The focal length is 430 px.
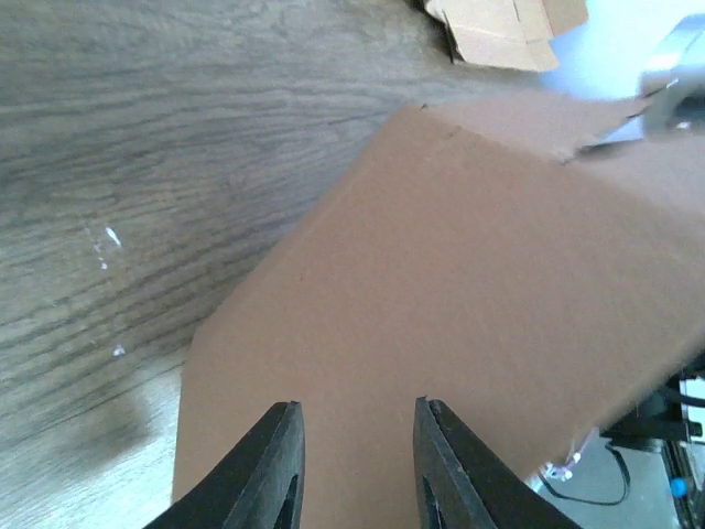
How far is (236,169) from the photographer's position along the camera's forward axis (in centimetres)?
29.6

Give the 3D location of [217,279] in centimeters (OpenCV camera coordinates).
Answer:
(-8.9, 0.7, 27.7)

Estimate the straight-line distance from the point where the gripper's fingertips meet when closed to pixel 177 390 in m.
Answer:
0.19

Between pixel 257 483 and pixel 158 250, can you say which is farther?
pixel 158 250

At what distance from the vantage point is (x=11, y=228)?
0.21 metres

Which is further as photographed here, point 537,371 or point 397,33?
point 397,33

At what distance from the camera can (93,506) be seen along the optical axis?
0.22 metres

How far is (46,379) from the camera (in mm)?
213

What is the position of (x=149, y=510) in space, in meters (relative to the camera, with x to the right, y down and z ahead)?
(-0.114, 0.133, 0.234)

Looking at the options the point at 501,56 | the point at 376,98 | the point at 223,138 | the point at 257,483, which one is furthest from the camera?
the point at 501,56

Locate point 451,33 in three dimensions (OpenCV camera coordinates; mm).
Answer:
(101, -252, 459)

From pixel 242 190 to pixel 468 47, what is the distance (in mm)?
337

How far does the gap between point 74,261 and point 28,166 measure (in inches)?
2.08

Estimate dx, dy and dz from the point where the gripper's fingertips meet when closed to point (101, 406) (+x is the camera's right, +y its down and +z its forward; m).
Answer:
(-0.136, 0.038, 0.131)

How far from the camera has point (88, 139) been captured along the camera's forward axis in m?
0.24

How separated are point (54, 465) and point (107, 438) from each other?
0.02 metres

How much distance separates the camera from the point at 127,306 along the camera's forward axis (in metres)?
0.24

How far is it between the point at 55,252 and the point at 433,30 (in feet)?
1.40

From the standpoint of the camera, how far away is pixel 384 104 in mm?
402

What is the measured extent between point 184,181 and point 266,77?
0.356 ft

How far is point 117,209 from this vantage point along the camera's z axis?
24.4 cm

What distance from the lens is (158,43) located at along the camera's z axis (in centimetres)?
27.1

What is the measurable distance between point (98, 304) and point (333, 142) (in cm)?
21.2

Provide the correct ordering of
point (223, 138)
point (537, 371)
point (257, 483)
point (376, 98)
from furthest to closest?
point (376, 98), point (223, 138), point (537, 371), point (257, 483)

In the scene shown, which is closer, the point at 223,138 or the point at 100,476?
the point at 100,476

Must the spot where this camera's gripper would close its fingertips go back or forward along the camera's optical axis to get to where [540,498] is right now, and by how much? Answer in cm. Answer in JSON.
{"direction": "back", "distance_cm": 4.0}

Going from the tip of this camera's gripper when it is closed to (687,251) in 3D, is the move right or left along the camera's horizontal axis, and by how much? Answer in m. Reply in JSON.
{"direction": "right", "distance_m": 0.064}
